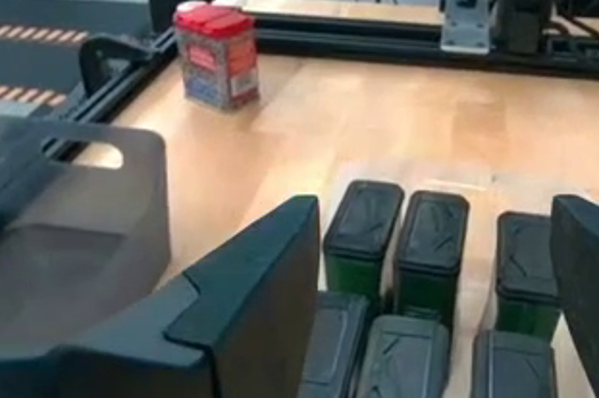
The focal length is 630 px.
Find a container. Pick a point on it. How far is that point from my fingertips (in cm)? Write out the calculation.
Where the fingertips would meet: at (430, 232), depth ≈ 11.0 cm
Container: at (426, 260), depth ≈ 28.3 cm
Ahead = object depth − fingertip depth = 28.3 − 11.0 = 17.3 cm
Right of the fingertips ≈ 1.4 cm
Down from the fingertips ≈ 4.3 cm
Distance = √(ahead² + right² + down²) = √(17.3² + 1.4² + 4.3²) = 17.9 cm
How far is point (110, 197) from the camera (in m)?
0.41
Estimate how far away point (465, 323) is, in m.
0.36
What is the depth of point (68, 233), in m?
0.42
